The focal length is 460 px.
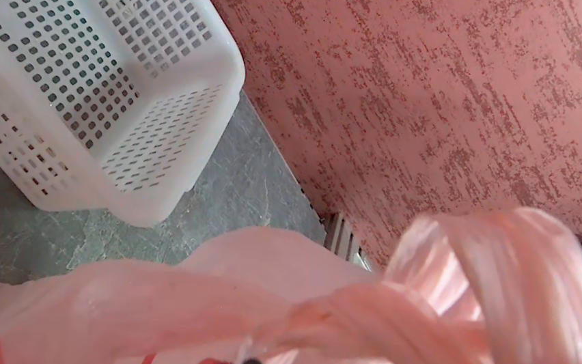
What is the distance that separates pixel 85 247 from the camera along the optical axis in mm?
353

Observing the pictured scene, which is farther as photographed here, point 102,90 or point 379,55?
point 379,55

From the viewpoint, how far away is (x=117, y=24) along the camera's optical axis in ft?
1.457

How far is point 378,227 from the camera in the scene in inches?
32.62

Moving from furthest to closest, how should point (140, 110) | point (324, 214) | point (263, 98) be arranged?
point (324, 214) > point (263, 98) > point (140, 110)

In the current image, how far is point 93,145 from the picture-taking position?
0.385m

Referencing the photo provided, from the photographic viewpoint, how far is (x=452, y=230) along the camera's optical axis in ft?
0.343

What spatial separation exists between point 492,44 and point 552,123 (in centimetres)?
13.6

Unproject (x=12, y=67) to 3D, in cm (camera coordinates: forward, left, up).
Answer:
(21.9, 14.5, 5.5)

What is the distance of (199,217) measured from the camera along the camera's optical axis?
1.609ft

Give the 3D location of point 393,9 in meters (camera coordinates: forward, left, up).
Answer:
(0.664, -0.144, 0.236)

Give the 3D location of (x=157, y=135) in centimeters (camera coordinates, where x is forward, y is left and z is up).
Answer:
(38.8, 11.7, 3.9)

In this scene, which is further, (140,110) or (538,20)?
(538,20)

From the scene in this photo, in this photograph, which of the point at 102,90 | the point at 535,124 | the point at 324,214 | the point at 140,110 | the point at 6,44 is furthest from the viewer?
the point at 324,214

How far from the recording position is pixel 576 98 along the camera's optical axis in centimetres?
67.0

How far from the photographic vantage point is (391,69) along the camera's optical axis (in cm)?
70.3

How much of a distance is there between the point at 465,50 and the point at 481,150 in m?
0.147

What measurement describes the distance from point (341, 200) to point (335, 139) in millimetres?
107

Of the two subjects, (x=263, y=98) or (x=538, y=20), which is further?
(x=263, y=98)

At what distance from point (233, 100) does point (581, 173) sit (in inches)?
21.83

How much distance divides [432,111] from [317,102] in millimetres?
173

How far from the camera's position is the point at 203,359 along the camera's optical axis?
0.120 m

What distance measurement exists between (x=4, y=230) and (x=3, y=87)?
11.9cm
